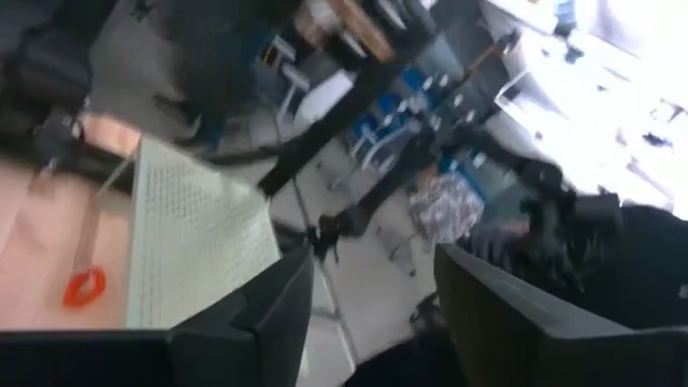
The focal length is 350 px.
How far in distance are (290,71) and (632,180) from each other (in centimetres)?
381.7

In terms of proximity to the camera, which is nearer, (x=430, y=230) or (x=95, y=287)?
(x=95, y=287)

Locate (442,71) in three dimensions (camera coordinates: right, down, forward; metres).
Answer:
(1.404, -1.830, 5.067)

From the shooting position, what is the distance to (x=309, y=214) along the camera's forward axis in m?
2.990

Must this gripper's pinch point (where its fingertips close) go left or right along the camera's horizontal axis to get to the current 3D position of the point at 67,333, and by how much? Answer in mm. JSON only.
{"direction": "left", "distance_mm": 38}

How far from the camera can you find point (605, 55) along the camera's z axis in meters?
2.480

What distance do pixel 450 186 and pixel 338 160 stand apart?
4.265ft

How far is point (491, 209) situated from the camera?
16.572ft

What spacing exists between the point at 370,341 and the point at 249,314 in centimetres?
254.6

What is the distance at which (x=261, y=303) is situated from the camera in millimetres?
67

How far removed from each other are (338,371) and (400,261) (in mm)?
1992

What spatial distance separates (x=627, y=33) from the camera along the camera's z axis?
8.869ft

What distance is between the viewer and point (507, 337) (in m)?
0.068

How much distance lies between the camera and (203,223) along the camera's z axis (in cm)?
45.4

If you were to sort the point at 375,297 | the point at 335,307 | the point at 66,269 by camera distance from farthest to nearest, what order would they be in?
the point at 375,297 → the point at 335,307 → the point at 66,269

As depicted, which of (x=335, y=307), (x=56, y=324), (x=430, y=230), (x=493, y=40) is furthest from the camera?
(x=493, y=40)

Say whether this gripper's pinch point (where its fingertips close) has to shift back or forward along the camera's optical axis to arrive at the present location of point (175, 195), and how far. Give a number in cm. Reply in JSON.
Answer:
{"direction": "forward", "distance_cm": 34.1}

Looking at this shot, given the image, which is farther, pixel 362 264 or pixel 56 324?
pixel 362 264

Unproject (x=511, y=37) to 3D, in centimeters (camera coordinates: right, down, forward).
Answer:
(234.7, -227.4, 491.3)

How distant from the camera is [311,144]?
0.615 metres

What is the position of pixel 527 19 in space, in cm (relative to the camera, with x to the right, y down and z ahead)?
(147.5, -144.1, 280.8)

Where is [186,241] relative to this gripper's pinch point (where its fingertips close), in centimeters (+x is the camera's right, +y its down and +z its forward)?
(-19.9, 3.4, 30.1)

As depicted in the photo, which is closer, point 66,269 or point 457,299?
point 457,299

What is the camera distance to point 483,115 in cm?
525.1

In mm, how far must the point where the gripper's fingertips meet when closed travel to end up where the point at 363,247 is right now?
3305

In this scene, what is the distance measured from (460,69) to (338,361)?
14.688 feet

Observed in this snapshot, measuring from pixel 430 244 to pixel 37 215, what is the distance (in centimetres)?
362.0
